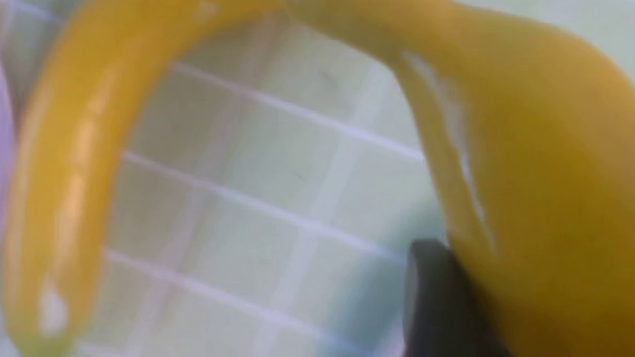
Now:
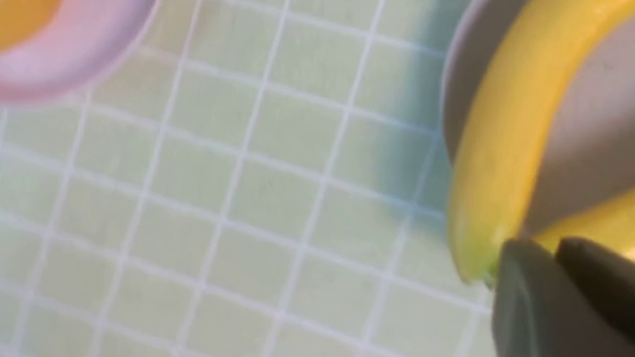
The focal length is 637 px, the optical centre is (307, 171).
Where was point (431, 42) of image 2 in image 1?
[364, 328]
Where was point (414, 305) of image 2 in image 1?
out of view
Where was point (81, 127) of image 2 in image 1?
out of view
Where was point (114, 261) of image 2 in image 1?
out of view
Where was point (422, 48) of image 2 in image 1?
[353, 335]
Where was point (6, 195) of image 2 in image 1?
out of view
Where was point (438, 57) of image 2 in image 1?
[373, 349]
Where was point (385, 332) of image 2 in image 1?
out of view
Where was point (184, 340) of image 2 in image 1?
out of view
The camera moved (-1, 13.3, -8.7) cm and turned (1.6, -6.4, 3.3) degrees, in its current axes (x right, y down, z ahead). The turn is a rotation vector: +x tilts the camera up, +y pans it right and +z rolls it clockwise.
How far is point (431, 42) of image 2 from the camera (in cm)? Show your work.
Match in image 1: (364, 328)
Lens distortion: small
Corrected for the turn = (364, 328) rotated by (-1.6, 6.4, -3.3) degrees = (447, 344)
Shift in y = 344 - 42 = 302 px
Pixels from centre = 344 - 171 = 173 px
Depth = (focal length * move down - pixels from centre * move ahead) / shift = (637 * 13.3 - 173 * (-8.7)) / 302 = (8472.1 - (-1505.1)) / 302 = 9977.2 / 302 = 33.0 cm
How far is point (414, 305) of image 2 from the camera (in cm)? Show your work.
Match in image 1: out of view, so can't triangulate
Depth by eye ~ 33.7 cm
